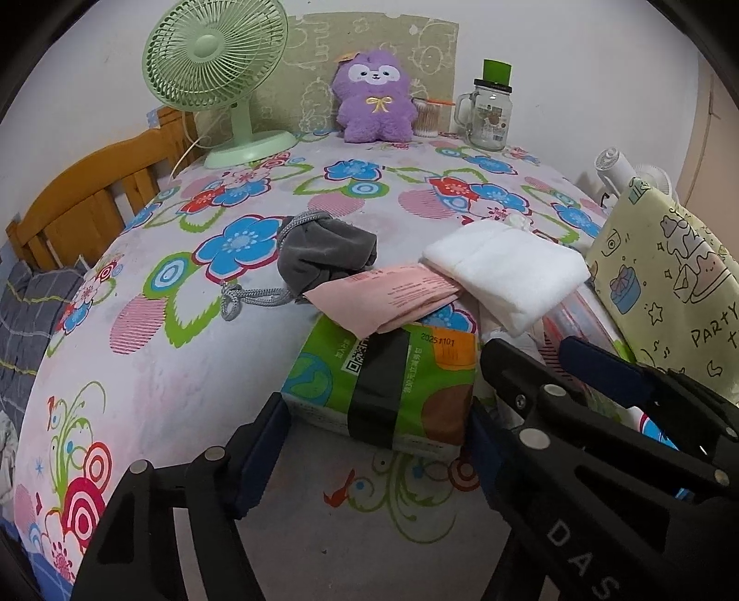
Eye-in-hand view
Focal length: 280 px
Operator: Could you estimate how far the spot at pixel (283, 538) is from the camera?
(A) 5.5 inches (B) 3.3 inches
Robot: B
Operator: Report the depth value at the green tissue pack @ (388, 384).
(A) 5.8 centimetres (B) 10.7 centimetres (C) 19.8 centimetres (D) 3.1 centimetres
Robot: B
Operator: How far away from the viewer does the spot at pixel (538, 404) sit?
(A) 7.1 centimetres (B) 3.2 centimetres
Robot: A
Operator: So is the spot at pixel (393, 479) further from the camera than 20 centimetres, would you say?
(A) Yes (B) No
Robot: B
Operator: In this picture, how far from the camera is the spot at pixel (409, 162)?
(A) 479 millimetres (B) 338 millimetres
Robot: B
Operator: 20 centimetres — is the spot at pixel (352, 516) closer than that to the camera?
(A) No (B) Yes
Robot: B
